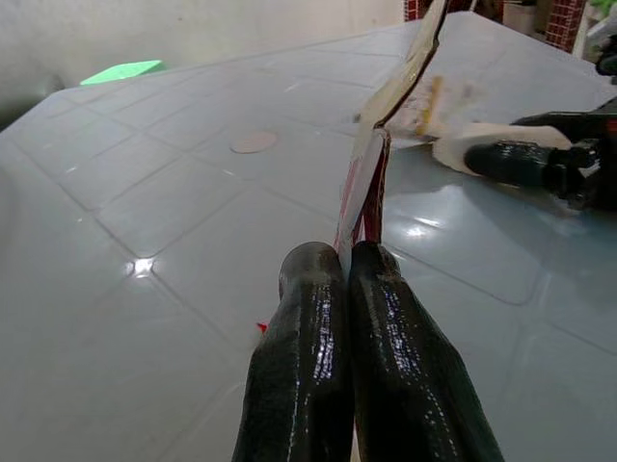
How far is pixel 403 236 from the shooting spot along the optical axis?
238 millimetres

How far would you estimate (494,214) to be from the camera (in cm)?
24.1

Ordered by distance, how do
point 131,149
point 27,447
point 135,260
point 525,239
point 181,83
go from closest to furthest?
point 27,447, point 525,239, point 135,260, point 131,149, point 181,83

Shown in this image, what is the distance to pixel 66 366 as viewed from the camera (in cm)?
19.8

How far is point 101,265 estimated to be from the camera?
0.26 m

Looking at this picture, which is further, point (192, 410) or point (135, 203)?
point (135, 203)

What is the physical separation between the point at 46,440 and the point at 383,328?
17.7cm

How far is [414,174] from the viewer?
0.29m

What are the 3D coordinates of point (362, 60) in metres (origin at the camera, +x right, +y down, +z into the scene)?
(0.072, -0.244, 0.558)

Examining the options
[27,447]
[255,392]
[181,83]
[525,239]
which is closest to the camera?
[255,392]

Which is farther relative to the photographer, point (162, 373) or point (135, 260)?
point (135, 260)

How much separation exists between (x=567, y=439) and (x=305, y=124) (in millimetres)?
335

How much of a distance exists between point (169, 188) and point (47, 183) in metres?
0.15

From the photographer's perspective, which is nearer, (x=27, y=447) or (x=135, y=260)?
(x=27, y=447)

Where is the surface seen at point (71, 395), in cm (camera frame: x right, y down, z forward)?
(-11.3, 7.7, 18.4)

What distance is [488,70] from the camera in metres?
0.44

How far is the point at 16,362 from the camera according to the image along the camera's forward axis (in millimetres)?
205

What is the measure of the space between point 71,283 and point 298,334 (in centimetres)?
24.2

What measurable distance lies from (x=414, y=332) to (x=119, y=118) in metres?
0.55

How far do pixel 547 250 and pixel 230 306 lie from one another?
0.17 metres

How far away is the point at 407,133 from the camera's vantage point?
1.120 feet

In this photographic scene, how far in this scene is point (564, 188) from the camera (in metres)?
0.23

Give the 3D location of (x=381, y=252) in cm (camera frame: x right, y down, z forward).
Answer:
(1.5, 0.5, 8.6)
